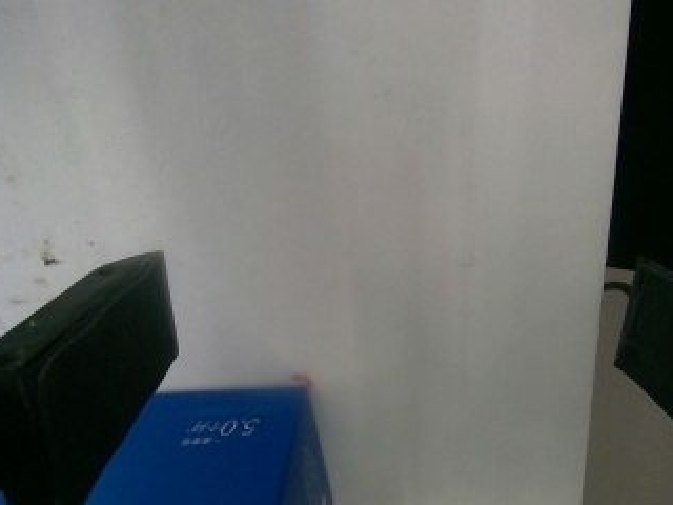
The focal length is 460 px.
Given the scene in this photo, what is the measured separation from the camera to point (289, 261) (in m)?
0.212

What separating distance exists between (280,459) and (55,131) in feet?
0.558

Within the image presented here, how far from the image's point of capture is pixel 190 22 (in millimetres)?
177

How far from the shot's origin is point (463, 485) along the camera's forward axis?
0.845 feet

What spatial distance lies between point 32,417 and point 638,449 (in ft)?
4.130

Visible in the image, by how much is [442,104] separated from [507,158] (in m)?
0.036

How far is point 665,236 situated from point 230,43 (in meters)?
0.305

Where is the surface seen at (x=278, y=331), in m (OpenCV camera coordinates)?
(-0.028, 0.039, 0.227)

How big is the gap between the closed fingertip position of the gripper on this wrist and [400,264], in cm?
9.6

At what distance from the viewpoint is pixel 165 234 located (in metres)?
0.212

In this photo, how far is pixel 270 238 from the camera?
0.685 ft

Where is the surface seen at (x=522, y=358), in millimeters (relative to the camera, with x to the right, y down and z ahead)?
(92, 52, 222)

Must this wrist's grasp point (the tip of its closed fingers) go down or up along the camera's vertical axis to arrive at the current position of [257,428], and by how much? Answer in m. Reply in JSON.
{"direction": "down", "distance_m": 0.074}

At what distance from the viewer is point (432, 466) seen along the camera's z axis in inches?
9.99

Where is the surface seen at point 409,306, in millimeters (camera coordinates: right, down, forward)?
(35, 25, 216)

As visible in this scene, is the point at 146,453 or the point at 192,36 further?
the point at 146,453

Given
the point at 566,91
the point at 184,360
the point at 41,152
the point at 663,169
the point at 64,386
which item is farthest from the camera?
the point at 663,169

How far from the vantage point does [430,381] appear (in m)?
0.232

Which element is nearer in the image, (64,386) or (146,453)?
(64,386)

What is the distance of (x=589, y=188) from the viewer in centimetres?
18.8

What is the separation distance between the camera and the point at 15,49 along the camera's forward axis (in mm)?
186

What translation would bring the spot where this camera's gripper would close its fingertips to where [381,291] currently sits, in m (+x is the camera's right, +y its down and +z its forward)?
(0.008, 0.011, 0.101)

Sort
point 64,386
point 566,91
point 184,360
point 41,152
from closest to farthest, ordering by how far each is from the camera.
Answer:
1. point 64,386
2. point 566,91
3. point 41,152
4. point 184,360

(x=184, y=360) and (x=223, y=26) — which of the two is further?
(x=184, y=360)

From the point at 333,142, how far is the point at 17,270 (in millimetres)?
168

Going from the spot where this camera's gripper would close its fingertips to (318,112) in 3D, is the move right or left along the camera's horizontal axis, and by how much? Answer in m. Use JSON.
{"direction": "left", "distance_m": 0.020}

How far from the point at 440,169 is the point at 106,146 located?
0.143m
